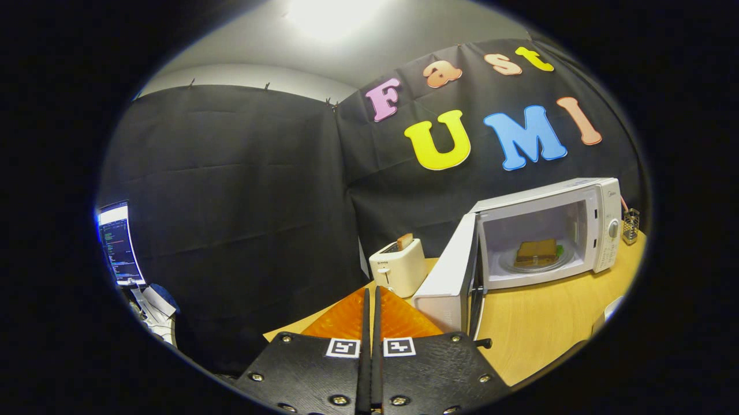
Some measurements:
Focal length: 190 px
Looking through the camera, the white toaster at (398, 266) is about 51.1 cm away.
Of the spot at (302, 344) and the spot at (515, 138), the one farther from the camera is the spot at (515, 138).
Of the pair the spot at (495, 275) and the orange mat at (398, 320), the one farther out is the spot at (495, 275).
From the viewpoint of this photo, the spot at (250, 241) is 69.7 cm away.
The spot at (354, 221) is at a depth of 112.0 cm.
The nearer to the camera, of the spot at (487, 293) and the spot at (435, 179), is the spot at (487, 293).
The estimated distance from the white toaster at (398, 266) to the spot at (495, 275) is 27.5 cm.
